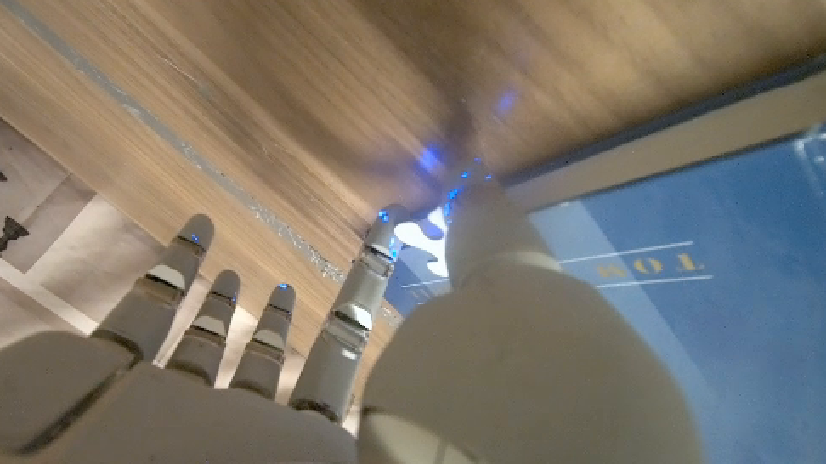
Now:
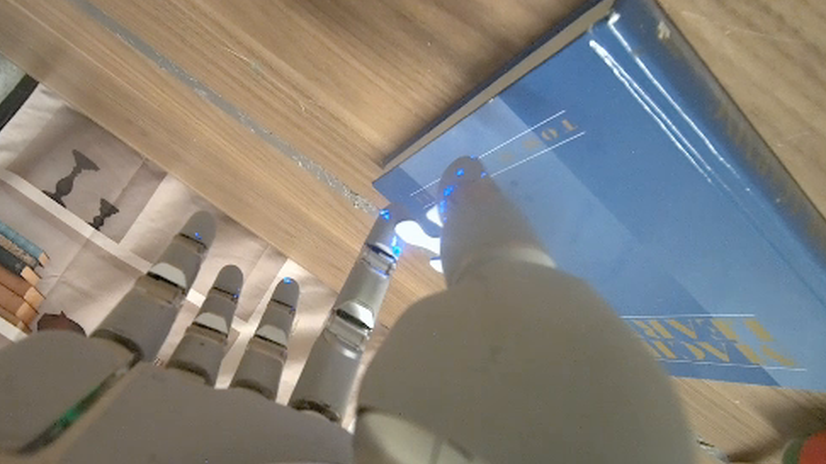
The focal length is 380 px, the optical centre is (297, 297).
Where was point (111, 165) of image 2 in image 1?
[23, 177]
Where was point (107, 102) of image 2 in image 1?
[17, 102]
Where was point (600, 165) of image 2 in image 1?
[715, 320]
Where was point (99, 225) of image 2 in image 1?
[0, 249]
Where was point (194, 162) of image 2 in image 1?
[128, 188]
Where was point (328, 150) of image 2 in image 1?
[296, 207]
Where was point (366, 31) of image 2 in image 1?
[368, 67]
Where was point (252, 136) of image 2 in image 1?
[198, 173]
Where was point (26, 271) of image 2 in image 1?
out of view
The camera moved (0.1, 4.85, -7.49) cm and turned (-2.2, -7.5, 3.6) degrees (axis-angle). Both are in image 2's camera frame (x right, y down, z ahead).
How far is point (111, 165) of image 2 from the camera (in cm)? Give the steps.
In image 1: (23, 177)
Lens distortion: small, but non-square pixels can throw off triangulation
Estimated depth ≈ 57.7 cm
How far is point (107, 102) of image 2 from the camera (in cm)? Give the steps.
In image 1: (17, 102)
Lens distortion: small, but non-square pixels can throw off triangulation
Estimated depth ≈ 47.6 cm
